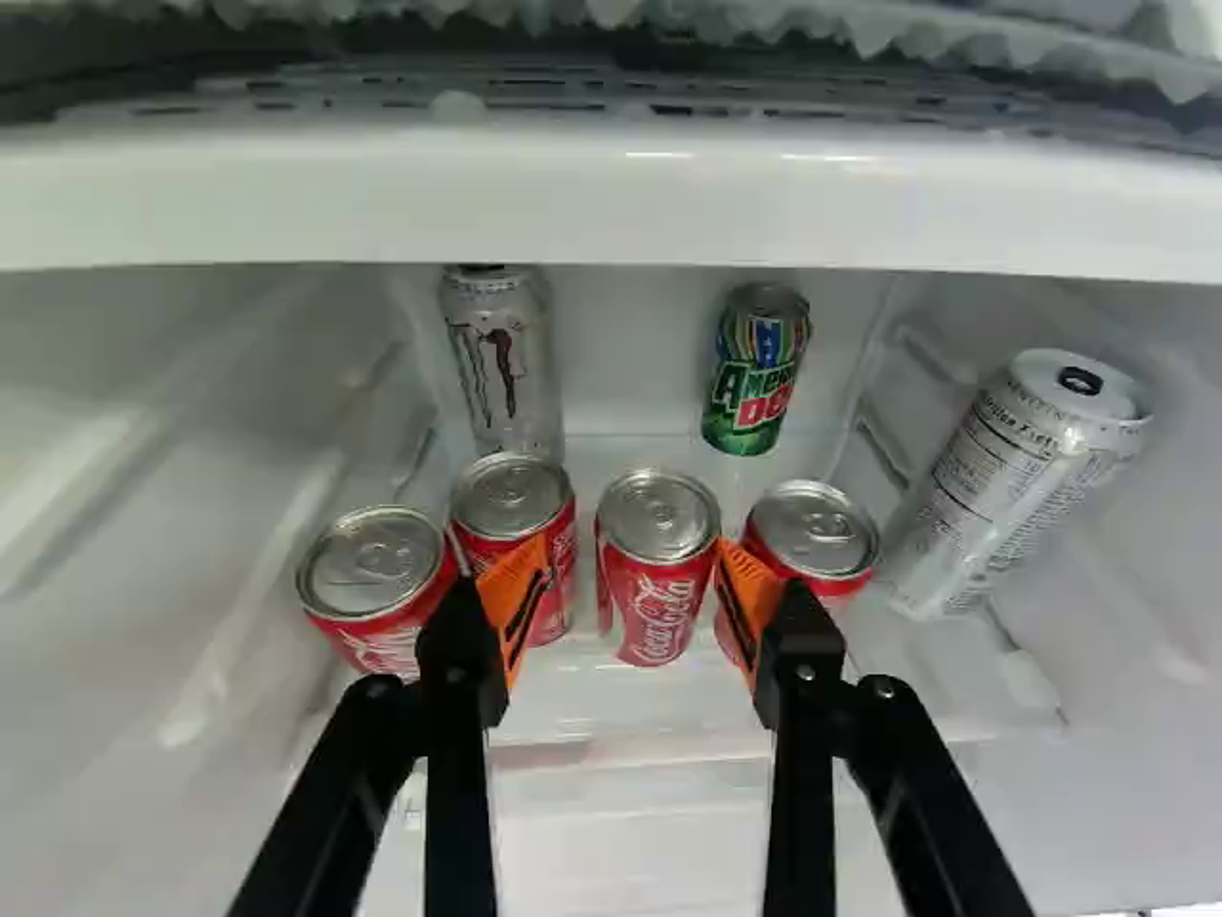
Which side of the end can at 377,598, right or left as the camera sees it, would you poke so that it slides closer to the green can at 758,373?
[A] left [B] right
A

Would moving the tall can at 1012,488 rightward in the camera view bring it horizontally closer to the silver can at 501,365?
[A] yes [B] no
B

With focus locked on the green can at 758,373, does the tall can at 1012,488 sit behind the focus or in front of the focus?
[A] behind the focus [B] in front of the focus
B

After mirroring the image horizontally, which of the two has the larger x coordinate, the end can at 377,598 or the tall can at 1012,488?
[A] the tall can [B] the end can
B

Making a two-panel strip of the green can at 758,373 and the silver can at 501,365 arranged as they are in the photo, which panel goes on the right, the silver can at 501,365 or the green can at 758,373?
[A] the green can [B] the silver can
A

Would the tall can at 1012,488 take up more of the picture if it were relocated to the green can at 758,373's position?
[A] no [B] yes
A

